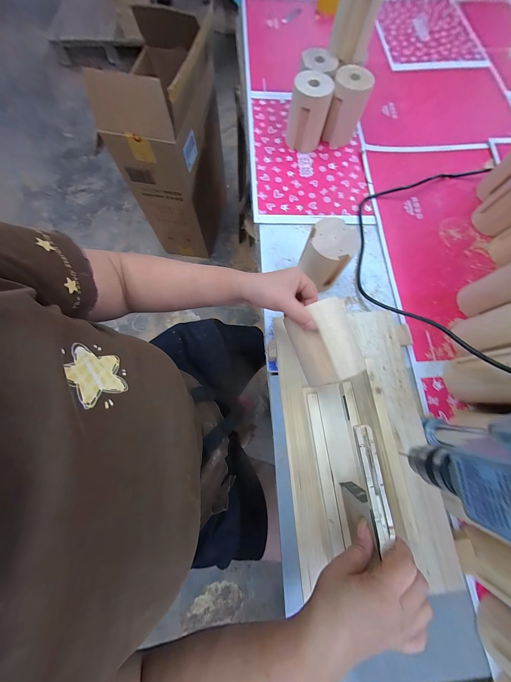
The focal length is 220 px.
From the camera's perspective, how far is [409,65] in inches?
25.63

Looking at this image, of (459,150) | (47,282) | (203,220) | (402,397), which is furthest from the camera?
(203,220)

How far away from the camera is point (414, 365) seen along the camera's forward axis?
1.282ft

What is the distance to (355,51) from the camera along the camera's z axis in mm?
466

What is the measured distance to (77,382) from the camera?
5.93 inches

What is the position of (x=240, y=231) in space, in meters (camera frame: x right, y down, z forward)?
(-0.083, -0.615, 1.208)

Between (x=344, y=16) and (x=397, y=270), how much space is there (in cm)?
50.5

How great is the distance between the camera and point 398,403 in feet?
1.11

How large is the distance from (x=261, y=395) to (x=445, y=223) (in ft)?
2.75

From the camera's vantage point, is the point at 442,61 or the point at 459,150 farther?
the point at 442,61

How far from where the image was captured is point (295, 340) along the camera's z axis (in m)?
0.29

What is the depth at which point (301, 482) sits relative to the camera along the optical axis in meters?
0.31

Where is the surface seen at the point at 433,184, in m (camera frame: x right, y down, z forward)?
(0.417, -0.366, 0.503)

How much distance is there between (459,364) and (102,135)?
3.747ft

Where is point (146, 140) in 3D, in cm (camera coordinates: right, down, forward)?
(-34.1, -62.4, 67.1)

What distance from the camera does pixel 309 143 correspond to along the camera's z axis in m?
0.52

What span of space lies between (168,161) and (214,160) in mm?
396

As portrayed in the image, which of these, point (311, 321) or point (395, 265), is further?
point (395, 265)

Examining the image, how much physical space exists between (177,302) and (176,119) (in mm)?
700

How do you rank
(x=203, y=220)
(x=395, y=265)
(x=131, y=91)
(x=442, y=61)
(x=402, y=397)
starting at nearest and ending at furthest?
1. (x=402, y=397)
2. (x=395, y=265)
3. (x=131, y=91)
4. (x=442, y=61)
5. (x=203, y=220)

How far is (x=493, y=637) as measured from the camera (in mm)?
273

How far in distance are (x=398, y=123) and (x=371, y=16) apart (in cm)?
23.3

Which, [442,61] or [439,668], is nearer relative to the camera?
[439,668]
